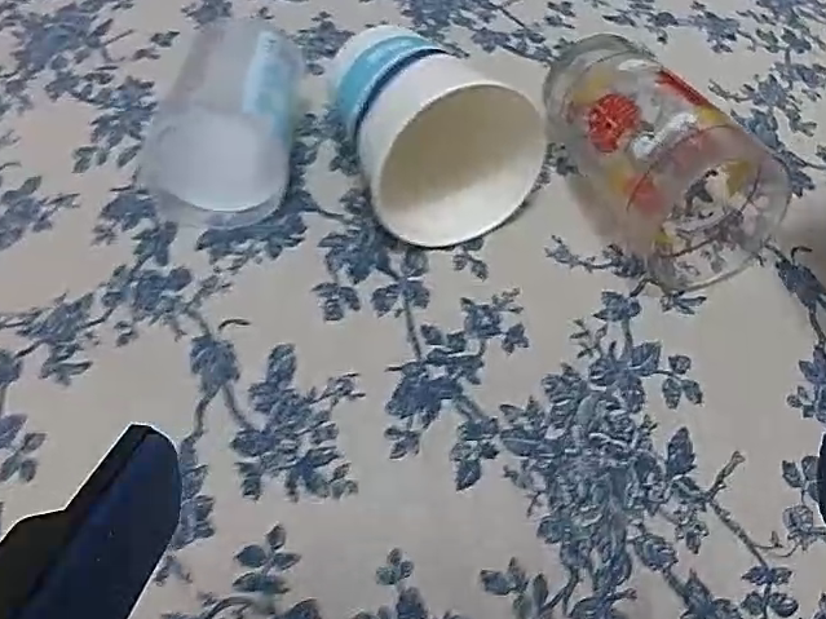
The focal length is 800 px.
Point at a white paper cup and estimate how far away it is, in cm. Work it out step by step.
Position in the image: (449, 138)
Edges: (381, 224), (467, 61)
Size in pixels = √((467 - 381)² + (224 - 61)²) = 184 px
Real size ≈ 6.9 cm
Depth = focal length × real size / size in pixels = 800 × 6.9 / 184 = 30.0 cm
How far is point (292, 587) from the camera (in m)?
0.208
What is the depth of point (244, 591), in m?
0.205
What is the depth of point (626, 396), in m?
0.270
